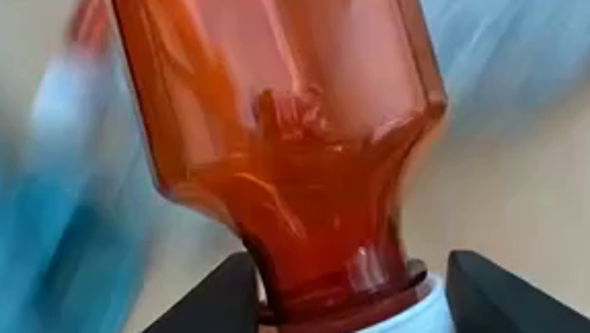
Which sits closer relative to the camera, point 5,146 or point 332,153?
point 332,153

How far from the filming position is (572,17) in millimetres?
213

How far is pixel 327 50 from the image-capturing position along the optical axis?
8.8cm

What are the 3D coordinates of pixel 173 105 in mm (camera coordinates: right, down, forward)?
(-16, -8, 89)

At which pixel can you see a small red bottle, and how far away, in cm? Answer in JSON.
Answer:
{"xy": [257, 38], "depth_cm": 8.7}

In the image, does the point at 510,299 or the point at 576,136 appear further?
the point at 576,136

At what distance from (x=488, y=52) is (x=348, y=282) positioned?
14.8cm

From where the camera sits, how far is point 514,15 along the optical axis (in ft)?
0.687

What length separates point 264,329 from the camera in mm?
93

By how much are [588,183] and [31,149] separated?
0.774 feet

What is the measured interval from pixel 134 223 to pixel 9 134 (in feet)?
0.347

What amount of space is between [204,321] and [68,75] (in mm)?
246

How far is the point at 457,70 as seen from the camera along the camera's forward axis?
8.58 inches

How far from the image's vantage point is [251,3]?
88 millimetres

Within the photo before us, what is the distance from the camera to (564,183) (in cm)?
23.8

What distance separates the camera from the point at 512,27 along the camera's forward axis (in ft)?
0.693

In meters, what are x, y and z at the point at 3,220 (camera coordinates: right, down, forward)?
(-0.110, 0.021, 0.254)

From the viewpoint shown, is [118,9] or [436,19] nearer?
[118,9]
